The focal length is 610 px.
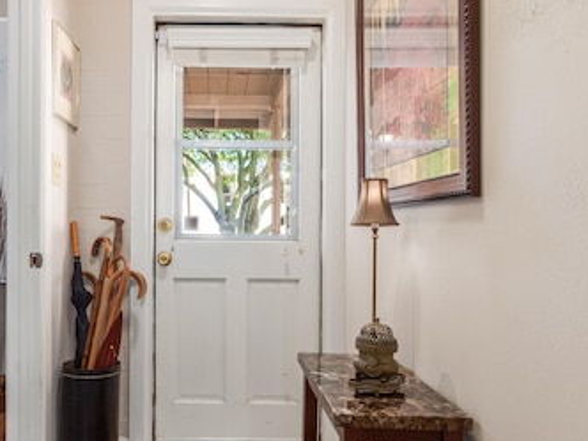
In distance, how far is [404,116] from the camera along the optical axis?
190 cm

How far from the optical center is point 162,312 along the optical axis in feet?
9.12

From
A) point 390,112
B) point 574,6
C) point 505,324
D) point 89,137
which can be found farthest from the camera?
point 89,137

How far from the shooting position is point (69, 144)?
257cm

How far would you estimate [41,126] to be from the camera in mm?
2130

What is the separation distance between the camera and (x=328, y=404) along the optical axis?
1.48 metres

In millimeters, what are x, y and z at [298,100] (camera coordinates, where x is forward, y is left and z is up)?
(2911, -13, 575)

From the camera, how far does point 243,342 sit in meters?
2.86

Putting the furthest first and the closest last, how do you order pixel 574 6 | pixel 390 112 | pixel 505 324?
pixel 390 112, pixel 505 324, pixel 574 6

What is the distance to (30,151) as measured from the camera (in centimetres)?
211

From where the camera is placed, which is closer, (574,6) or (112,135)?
(574,6)

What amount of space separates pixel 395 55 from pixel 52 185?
135 centimetres

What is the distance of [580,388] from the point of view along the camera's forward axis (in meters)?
1.07

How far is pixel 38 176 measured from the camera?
2124mm

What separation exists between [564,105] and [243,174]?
1.89 metres

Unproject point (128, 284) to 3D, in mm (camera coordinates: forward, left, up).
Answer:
(2602, 732, -281)

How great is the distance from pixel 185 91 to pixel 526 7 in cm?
187

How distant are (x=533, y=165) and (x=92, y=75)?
81.4 inches

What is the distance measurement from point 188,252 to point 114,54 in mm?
972

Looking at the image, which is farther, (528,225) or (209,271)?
(209,271)

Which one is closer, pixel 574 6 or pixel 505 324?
pixel 574 6

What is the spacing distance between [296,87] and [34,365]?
1703mm

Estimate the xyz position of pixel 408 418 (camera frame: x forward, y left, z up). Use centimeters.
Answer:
(140, -25, -44)
